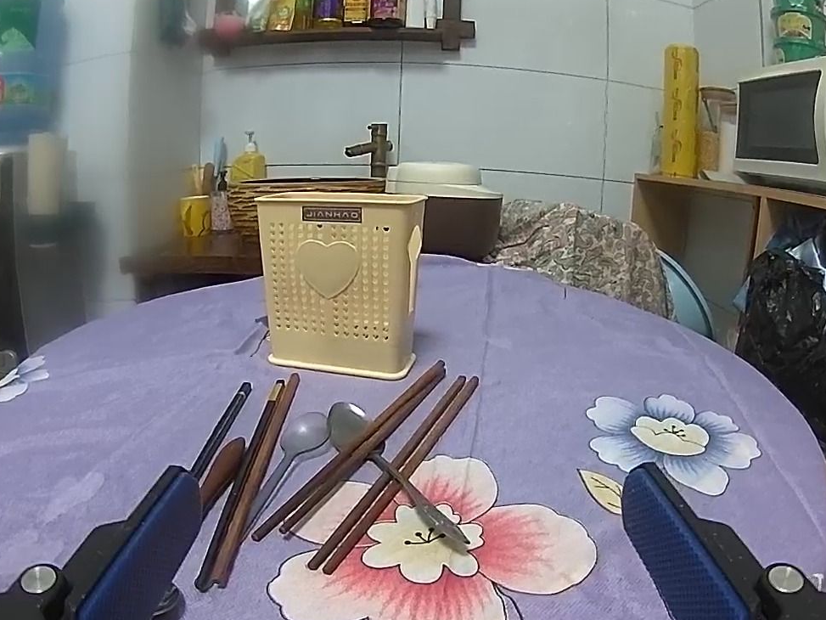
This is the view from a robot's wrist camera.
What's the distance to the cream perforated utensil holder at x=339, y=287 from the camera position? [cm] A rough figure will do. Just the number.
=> 44
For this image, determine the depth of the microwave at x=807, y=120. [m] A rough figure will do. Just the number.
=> 0.71
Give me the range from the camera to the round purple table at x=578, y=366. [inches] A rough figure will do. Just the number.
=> 19
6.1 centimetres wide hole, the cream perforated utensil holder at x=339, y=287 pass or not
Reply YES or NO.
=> NO
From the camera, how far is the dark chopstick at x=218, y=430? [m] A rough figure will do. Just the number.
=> 0.35
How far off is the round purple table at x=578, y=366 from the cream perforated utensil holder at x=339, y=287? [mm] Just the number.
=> 238
